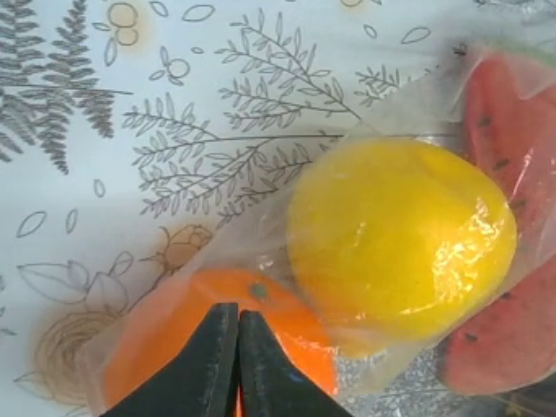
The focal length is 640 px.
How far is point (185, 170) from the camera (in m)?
0.227
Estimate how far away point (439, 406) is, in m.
0.298
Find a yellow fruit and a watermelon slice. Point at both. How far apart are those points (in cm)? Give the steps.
Yellow fruit: pixel (403, 233), depth ≈ 18.8 cm
Watermelon slice: pixel (525, 140), depth ≈ 22.2 cm
Offset in the image plane ≈ 6.1 cm
Depth offset = 22.2 - 18.8 = 3.4 cm
Total distance = √(offset in the image plane² + depth offset²) = √(6.1² + 3.4²) = 7.0 cm
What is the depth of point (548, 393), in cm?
28.3
